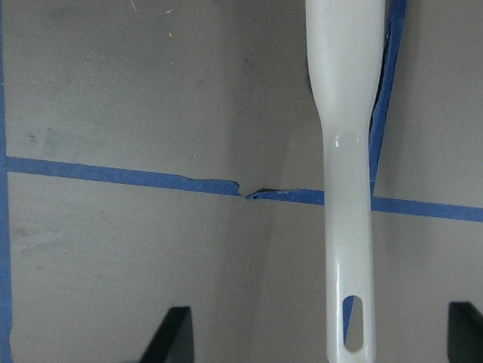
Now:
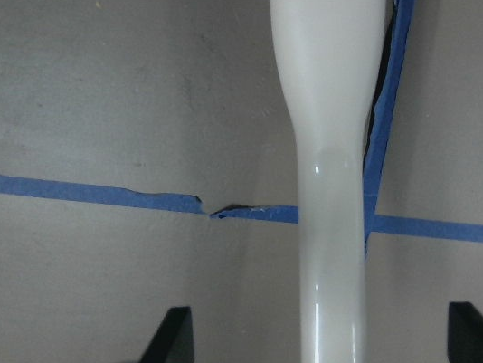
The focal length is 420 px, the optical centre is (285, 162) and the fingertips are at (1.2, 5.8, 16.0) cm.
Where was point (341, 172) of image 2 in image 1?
[354, 152]
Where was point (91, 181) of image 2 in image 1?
[154, 169]
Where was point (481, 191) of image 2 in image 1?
[453, 178]
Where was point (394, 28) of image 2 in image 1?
[387, 55]
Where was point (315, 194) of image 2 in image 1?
[336, 171]
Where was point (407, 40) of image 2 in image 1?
[396, 64]
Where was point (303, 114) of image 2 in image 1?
[327, 107]
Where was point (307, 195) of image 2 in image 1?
[330, 173]
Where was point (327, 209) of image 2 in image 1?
[345, 183]
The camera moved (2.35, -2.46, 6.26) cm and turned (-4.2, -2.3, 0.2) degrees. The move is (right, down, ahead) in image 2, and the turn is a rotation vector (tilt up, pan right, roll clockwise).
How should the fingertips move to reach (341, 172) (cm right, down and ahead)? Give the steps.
In image 1: (354, 152)
Lens distortion: small
With the camera's turn undone = (354, 152) rotated by (4.2, 2.3, -0.2) degrees = (372, 121)
Disparity in y = 121 − 172 = -51 px
Pixels from centre = 121 − 162 = -41 px
Depth = (focal length × move down − pixels from centre × move ahead) ÷ disparity = (420 × (-2.46) − (-41) × 6.26) ÷ (-51) = (-1033.2 − (-256.66)) ÷ (-51) = -776.54 ÷ (-51) = 15.2 cm
Right of the camera = (x − centre x) × depth ÷ focal length = (341 − 285) × 15.2 ÷ 420 = 2.0 cm
Down from the camera = (y − centre y) × depth ÷ focal length = (172 − 162) × 15.2 ÷ 420 = 0.4 cm
From the fingertips = (right, down, depth) − fingertips = (2.0, 0.4, 15.2) − (1.2, 5.8, 16.0) = (0.8, -5.4, -0.8) cm
If I closed now, would that point be between the fingertips? no
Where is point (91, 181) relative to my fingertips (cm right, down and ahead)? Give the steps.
In image 1: (154, 169)
Lens distortion: small
With the camera's turn undone = (154, 169) rotated by (4.2, 2.3, -0.2) degrees = (172, 139)
Disparity in x = 172 − 91 = 81 px
Pixels from centre = 172 − 285 = -113 px
Depth = (focal length × move right − pixels from centre × move ahead) ÷ disparity = (420 × 2.35 − (-113) × 6.26) ÷ 81 = (987 − (-707.38)) ÷ 81 = 1694.38 ÷ 81 = 20.9 cm
Right of the camera = (x − centre x) × depth ÷ focal length = (91 − 285) × 20.9 ÷ 420 = -9.7 cm
Down from the camera = (y − centre y) × depth ÷ focal length = (181 − 162) × 20.9 ÷ 420 = 0.9 cm
From the fingertips = (right, down, depth) − fingertips = (-9.7, 0.9, 20.9) − (1.2, 5.8, 16.0) = (-10.9, -4.9, 4.9) cm
If I closed now, would that point be between the fingertips? no
